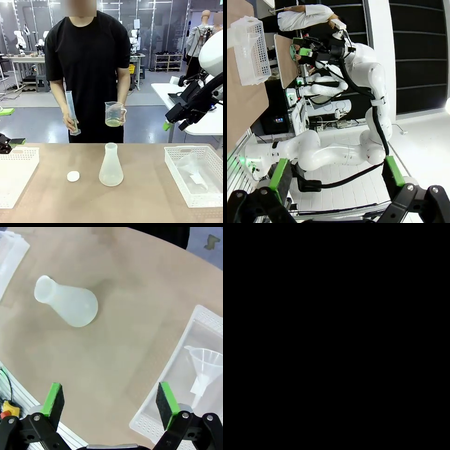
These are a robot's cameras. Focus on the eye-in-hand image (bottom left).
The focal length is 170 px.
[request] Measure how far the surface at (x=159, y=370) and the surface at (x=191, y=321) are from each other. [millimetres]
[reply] 142 mm
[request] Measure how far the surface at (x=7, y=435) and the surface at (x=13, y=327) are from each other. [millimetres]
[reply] 529 mm
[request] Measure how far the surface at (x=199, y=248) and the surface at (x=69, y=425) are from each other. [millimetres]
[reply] 1527 mm
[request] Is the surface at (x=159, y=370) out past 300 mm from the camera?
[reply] Yes
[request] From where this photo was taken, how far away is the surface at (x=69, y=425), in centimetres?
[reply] 43.4 cm
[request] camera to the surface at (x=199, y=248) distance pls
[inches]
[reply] 45.6 in
